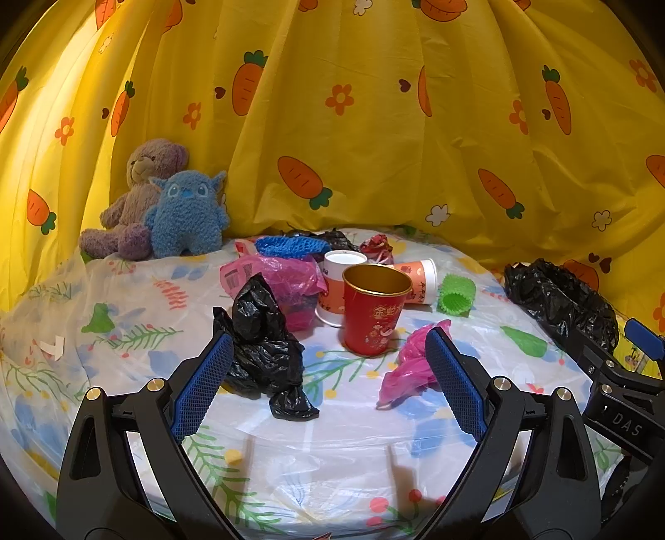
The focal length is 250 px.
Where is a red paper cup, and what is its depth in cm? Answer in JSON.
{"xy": [370, 300], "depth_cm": 22.9}
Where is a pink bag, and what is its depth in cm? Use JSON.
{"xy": [414, 374], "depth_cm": 17.8}
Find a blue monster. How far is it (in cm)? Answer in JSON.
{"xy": [188, 218], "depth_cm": 46.9}
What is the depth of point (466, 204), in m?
0.601
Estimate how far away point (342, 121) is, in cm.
53.4
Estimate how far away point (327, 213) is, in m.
0.631
